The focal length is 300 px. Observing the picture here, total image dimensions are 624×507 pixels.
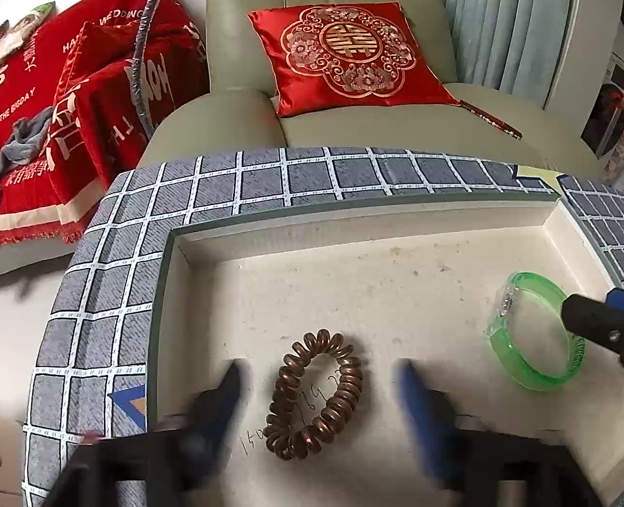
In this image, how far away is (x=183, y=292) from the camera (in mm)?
156

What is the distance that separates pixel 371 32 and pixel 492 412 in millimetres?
764

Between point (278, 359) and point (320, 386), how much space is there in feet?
0.082

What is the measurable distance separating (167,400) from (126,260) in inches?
5.01

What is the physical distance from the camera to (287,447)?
105 mm

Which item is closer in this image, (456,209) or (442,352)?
(442,352)

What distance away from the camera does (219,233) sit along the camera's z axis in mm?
164

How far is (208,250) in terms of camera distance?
0.171m

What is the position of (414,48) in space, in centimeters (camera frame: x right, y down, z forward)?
(24.9, -53.2, 59.7)

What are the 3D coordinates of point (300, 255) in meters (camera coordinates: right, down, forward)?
(-0.007, 0.001, 0.182)

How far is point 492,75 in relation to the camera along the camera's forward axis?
28.75 inches

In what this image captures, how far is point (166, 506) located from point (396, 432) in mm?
106

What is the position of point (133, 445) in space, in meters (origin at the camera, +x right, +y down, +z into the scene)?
(-0.050, 0.050, 0.058)

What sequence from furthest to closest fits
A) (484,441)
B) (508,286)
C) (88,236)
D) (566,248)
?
1. (88,236)
2. (566,248)
3. (508,286)
4. (484,441)

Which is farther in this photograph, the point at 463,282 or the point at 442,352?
the point at 463,282

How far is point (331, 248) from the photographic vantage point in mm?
185

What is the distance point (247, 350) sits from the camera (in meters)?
0.144

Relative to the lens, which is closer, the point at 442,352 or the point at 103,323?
the point at 442,352

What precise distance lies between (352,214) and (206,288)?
3.78 inches

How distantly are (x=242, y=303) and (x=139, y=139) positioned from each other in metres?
0.581

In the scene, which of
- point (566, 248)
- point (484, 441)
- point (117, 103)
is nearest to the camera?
point (484, 441)

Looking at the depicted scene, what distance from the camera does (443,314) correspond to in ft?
0.502

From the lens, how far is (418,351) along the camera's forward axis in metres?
0.140
